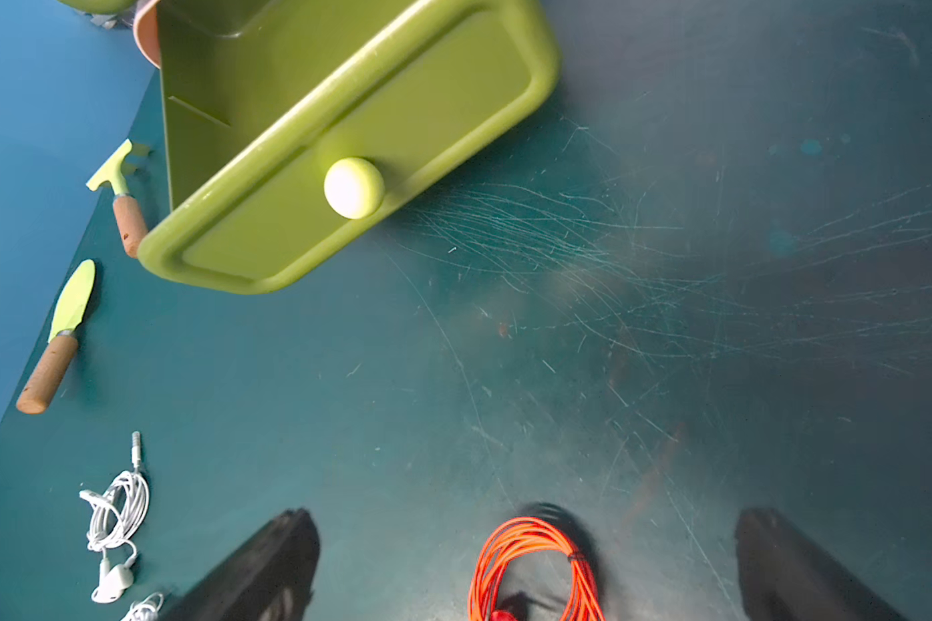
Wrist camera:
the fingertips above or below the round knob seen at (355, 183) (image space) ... Below.
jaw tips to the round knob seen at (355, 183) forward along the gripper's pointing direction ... 4.8 inches.
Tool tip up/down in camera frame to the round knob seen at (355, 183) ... Up.
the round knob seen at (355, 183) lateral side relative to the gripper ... Left.
